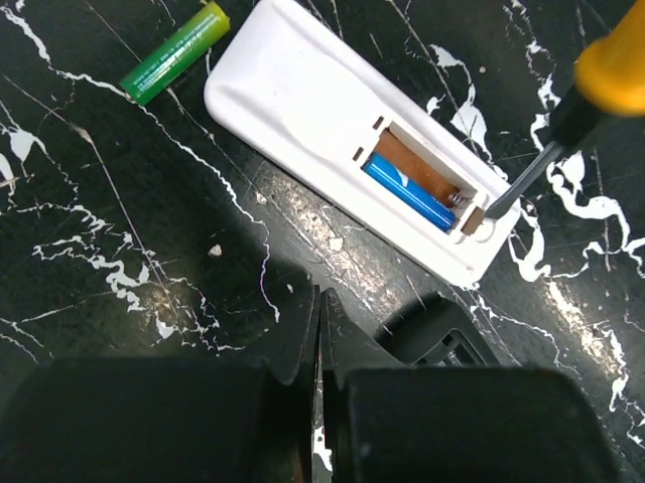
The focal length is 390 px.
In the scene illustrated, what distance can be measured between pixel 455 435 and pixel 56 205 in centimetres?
15.2

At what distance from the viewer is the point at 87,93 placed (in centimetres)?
13.5

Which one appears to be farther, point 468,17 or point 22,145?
point 468,17

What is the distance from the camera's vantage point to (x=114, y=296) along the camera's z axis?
14.7cm

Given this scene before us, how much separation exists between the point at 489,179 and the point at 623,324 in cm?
13.3

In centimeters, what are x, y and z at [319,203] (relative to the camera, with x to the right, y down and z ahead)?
(-0.2, -1.7, 16.1)

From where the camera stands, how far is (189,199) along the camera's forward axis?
0.149 m

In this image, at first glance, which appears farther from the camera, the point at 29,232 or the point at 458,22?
the point at 458,22

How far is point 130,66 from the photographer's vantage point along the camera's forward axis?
137mm

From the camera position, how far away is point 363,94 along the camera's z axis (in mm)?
140

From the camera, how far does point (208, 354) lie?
15.9cm

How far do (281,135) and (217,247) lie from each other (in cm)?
5.1

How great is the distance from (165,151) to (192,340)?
74 mm

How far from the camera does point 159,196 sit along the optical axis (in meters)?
0.146

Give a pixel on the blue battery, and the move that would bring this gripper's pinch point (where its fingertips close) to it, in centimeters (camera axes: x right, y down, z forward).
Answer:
(408, 191), offset (3.4, -4.0, 0.0)

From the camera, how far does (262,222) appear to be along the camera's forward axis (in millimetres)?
157

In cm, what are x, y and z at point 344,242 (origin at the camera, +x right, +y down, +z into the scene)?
(0.9, -0.1, 16.6)

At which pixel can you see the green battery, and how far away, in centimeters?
[174,52], 13.1 centimeters

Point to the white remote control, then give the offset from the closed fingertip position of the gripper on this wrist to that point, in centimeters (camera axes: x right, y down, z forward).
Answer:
[302,111], offset (-0.5, -6.5, -1.5)
